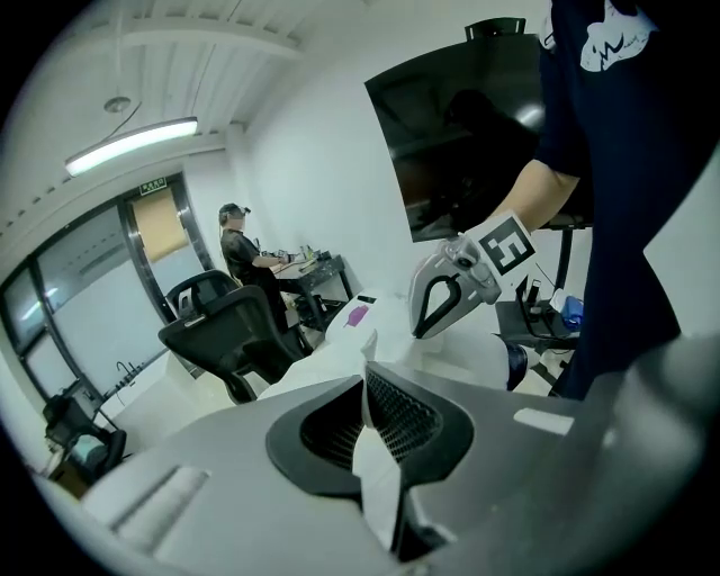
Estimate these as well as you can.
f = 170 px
Would you say the spot at (309, 255) or the spot at (258, 349) is farther from the camera?
The spot at (309, 255)
Would you say the spot at (363, 185) or the spot at (308, 186) is farther from the camera?
The spot at (308, 186)
Would you say the spot at (509, 285) or the spot at (309, 252) is farther from the camera?
The spot at (309, 252)
Find the distance between the spot at (233, 387) and the camera. Report lengths in centimetres.
66.2 cm
What's the 3D distance the spot at (309, 255) to the spot at (258, 349)? Report lengths in centimetres.
117.4 cm
From the spot at (509, 285), how far is the spot at (363, 185)? Report lengths in centimetres.
120.6 cm
